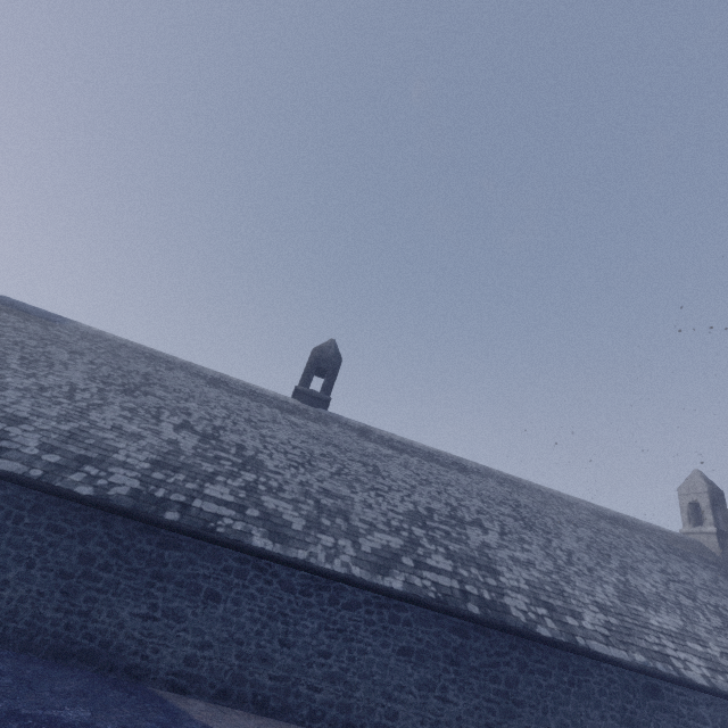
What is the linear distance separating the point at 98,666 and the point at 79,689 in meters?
0.90

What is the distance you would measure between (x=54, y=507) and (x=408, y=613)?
28.4ft

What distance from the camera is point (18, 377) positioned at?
1127 cm

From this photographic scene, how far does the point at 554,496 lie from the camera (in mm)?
18312

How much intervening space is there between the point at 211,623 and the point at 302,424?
8379mm

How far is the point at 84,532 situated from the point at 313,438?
26.4ft

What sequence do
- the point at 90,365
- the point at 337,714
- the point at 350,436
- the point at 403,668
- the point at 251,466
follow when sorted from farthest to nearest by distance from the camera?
the point at 350,436, the point at 90,365, the point at 251,466, the point at 403,668, the point at 337,714

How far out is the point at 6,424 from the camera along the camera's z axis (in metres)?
9.35

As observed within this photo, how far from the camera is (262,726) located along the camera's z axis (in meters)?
7.19

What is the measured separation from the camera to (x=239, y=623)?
26.7ft

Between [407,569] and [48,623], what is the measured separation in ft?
26.2

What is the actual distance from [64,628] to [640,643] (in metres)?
14.7

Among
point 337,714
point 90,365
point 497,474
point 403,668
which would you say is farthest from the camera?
point 497,474

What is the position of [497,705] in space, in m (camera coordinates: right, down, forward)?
(3.20, 8.17, 8.70)

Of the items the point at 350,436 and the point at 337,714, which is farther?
the point at 350,436

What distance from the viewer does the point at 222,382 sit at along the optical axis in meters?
16.5

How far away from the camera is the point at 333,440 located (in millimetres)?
15539

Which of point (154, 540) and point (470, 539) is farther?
point (470, 539)

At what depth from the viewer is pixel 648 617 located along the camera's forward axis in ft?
38.8

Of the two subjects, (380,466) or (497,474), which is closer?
(380,466)

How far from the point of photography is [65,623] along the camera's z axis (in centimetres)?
745

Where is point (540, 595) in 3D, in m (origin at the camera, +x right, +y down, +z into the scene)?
(5.28, 6.91, 10.87)

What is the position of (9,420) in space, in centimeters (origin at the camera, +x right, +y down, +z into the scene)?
(-929, 148, 954)
